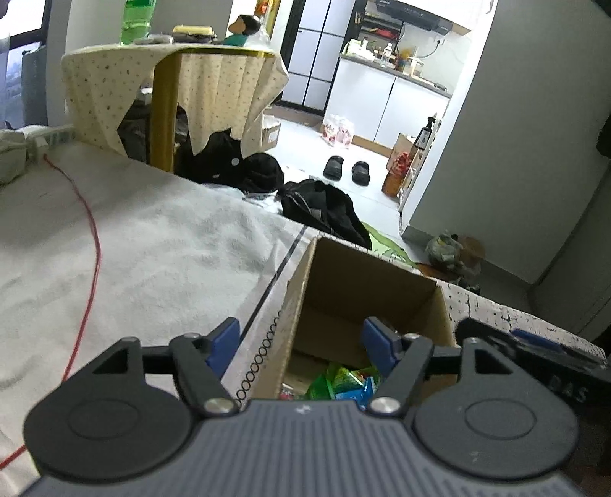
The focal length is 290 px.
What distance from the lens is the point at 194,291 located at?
12.92 inches

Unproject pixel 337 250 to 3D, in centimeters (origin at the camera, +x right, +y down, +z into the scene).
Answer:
(3.6, -0.4, 29.4)

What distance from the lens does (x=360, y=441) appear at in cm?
4.8

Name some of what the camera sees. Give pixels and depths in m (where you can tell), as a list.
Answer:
- red cable [98,253]
- open cardboard box [367,283]: 0.308 m

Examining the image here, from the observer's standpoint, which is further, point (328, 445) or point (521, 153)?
point (521, 153)

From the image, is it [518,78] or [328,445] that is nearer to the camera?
[328,445]

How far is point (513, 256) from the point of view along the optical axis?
4.112 ft

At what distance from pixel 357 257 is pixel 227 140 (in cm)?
109.4

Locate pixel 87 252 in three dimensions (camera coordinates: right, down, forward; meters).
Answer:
(-0.303, -0.003, 0.317)

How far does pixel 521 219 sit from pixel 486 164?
36.9 centimetres

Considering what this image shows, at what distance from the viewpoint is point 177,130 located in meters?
1.276

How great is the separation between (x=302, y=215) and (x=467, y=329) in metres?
0.834

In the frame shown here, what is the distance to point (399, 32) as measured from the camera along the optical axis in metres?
1.954

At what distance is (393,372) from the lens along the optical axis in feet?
0.249

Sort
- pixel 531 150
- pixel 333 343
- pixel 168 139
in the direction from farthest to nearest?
1. pixel 531 150
2. pixel 168 139
3. pixel 333 343

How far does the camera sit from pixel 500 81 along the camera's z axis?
0.822 metres

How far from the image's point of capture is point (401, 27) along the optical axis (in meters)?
1.919

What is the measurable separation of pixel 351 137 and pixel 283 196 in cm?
141.1
